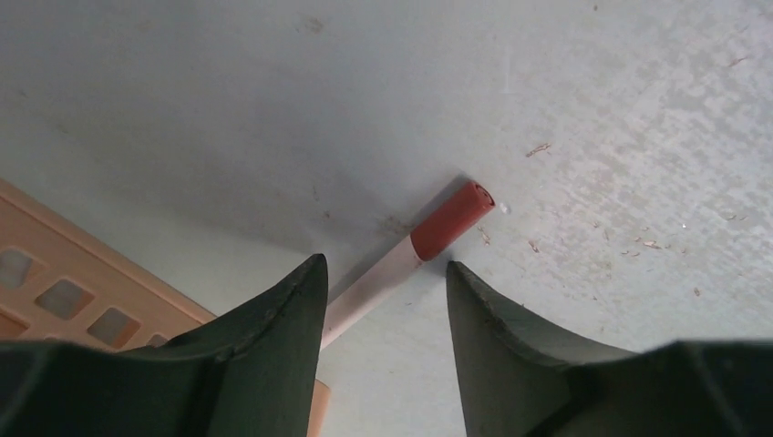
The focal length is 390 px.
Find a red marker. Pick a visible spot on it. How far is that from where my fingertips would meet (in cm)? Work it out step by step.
Where the fingertips would meet: pixel (384, 266), depth ≈ 14.9 cm
Red marker: pixel (455, 218), depth ≈ 12.9 cm
Forward = object depth − fingertip depth = 12.9 − 14.9 = -2.0 cm
Right of the fingertips ≈ 2.4 cm
Down from the fingertips ≈ -1.8 cm
Total distance = √(forward² + right² + down²) = √((-2.0)² + 2.4² + (-1.8)²) = 3.6 cm
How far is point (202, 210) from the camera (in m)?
0.15
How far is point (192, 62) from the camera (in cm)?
12.2
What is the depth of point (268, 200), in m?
0.15
